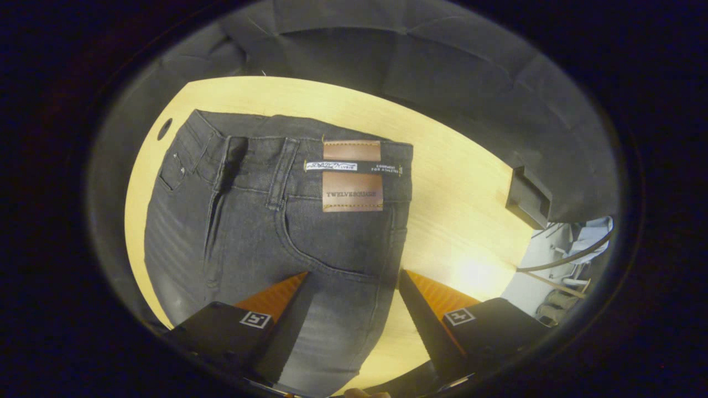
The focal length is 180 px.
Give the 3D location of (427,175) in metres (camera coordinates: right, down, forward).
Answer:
(0.062, -0.027, 0.140)

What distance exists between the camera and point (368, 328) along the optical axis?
0.411 feet

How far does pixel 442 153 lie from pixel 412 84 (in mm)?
511

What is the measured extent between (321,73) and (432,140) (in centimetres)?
56.2

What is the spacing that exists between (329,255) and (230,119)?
0.20m

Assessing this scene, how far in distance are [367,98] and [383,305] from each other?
0.723 feet

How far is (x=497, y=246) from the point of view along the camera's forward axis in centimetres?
13.5

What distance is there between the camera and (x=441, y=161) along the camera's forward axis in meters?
0.14

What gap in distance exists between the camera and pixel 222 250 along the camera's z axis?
0.412ft

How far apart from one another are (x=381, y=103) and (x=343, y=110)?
0.04 metres

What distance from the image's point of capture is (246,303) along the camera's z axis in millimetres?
78

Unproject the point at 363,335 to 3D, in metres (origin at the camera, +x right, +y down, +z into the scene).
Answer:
(0.008, 0.142, 0.123)

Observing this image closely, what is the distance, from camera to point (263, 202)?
0.13 metres

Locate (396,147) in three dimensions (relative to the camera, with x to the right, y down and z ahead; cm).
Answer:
(3.5, -5.3, 13.9)

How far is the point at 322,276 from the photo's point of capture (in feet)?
0.42

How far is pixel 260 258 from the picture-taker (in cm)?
12.6

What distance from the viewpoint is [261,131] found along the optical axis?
0.452 feet

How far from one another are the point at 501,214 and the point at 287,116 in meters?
0.24
